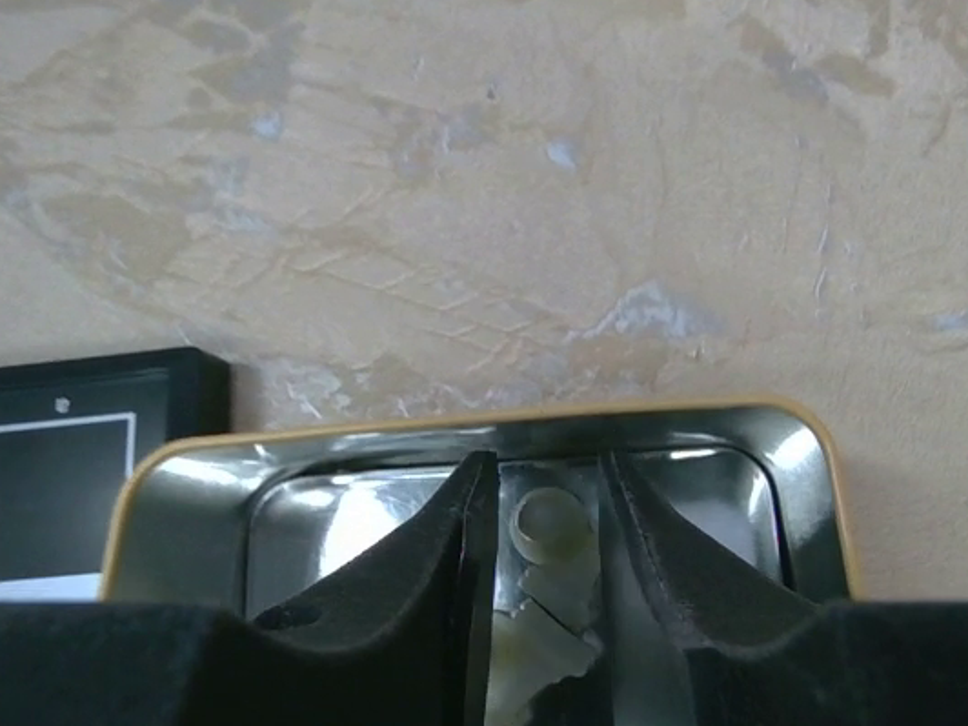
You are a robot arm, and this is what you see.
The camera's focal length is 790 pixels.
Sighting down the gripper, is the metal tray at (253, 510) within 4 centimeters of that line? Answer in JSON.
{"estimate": false}

